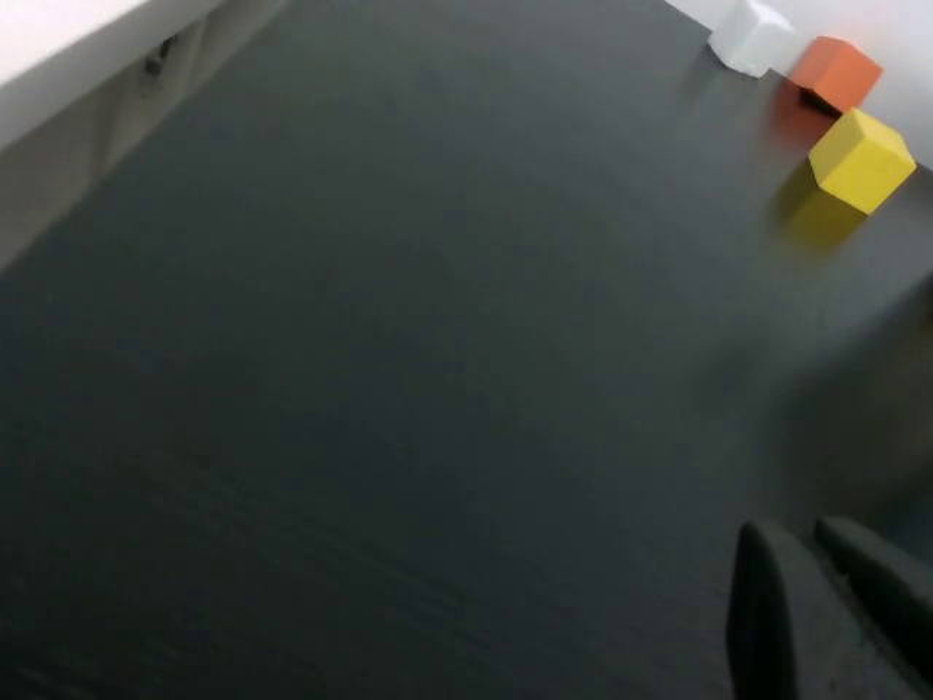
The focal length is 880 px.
[request] Check whether the orange cube at <834, 70> measures more than 23 millimetres from side to side.
[reply] Yes
[request] Which is closest to the camera between the yellow cube at <860, 159> and the orange cube at <834, 70>?
[reply] The yellow cube
